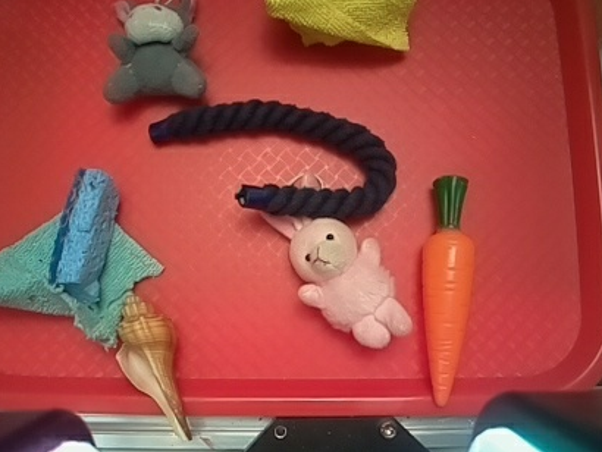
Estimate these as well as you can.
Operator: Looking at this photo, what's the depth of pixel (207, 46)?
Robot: Approximately 31.1 centimetres.
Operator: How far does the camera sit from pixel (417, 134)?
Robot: The depth is 30.8 centimetres.
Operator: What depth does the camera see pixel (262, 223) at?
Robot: 29.4 centimetres or so.
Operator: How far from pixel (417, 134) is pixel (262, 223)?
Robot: Estimated: 11.1 centimetres.
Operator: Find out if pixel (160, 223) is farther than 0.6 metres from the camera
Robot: No
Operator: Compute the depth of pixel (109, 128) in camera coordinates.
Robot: Looks like 30.0 centimetres.
